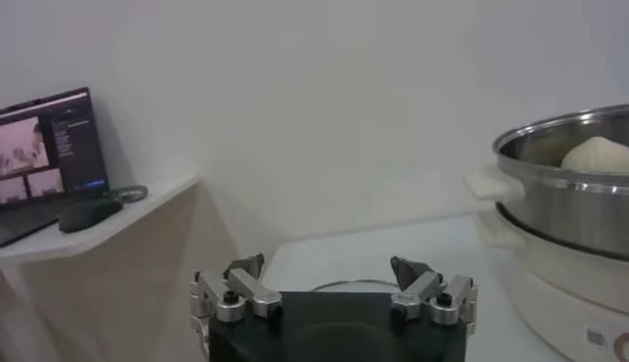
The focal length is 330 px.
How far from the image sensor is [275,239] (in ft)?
2.571

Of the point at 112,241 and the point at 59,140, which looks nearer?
the point at 59,140

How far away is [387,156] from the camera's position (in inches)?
27.44

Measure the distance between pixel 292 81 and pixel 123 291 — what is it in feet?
2.444

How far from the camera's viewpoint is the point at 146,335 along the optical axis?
93.2 centimetres

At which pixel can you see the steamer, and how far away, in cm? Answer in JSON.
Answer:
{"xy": [565, 188], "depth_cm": 27.4}

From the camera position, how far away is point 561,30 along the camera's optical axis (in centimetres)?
59.0

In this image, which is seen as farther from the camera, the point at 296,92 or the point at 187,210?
the point at 187,210

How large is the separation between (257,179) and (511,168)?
1.772 ft

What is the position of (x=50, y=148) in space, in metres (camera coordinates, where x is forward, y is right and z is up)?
(0.778, -0.640, 0.093)

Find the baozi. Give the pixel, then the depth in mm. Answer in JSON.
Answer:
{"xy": [597, 154], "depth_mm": 388}

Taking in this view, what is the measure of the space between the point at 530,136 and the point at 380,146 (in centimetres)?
30.3

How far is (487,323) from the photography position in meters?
0.409

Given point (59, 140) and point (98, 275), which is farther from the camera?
point (98, 275)

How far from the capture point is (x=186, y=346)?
921 mm

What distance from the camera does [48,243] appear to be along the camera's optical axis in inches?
19.49

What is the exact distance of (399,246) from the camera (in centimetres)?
64.1

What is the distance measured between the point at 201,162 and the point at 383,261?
46.9 cm

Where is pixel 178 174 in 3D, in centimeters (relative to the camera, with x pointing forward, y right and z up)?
(78.4, -33.0, 2.9)
